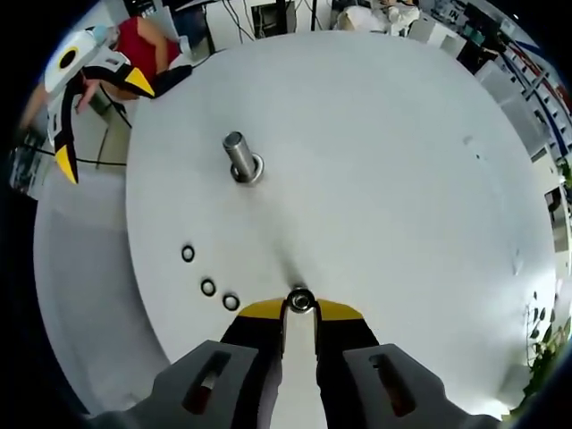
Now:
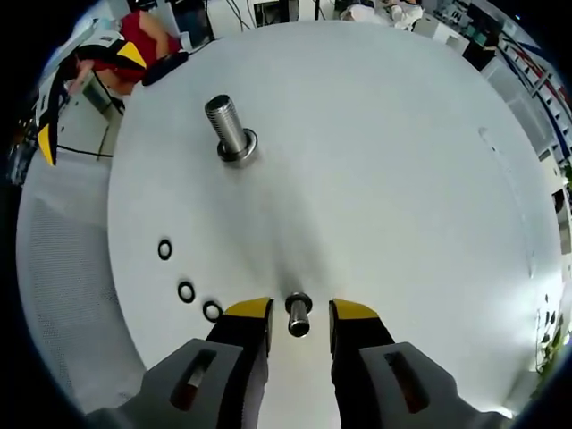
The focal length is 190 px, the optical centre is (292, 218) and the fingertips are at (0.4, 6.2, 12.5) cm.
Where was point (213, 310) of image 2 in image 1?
[231, 301]
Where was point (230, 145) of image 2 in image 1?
[241, 169]
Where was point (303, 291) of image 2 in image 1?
[307, 289]
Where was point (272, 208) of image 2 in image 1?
[278, 220]
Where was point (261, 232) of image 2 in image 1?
[270, 239]
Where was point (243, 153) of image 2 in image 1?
[253, 175]
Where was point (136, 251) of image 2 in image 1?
[159, 255]
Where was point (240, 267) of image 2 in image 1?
[254, 266]
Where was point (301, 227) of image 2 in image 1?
[303, 235]
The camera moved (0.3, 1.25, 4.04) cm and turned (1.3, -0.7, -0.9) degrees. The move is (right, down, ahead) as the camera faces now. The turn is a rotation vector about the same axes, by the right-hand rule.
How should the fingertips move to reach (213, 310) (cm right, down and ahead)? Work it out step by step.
Match in image 1: (231, 301)
Lens distortion: too large to triangulate
Depth ≈ 12.9 cm
Right of the camera ≈ -6.3 cm
Down from the camera ≈ 7.3 cm
Offset = (right, down, depth) - fingertips = (-6.3, 7.3, 12.9) - (0.4, 6.2, 12.5) = (-6.7, 1.1, 0.4) cm
Would closing now pinch that exact spot? no
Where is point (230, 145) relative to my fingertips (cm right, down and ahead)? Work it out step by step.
Match in image 1: (241, 169)
Lens distortion: too large to triangulate
Depth ≈ 13.4 cm
Right of the camera ≈ -4.9 cm
Down from the camera ≈ -5.7 cm
Offset = (right, down, depth) - fingertips = (-4.9, -5.7, 13.4) - (0.4, 6.2, 12.5) = (-5.3, -11.9, 0.9) cm
Would closing now pinch that exact spot? no
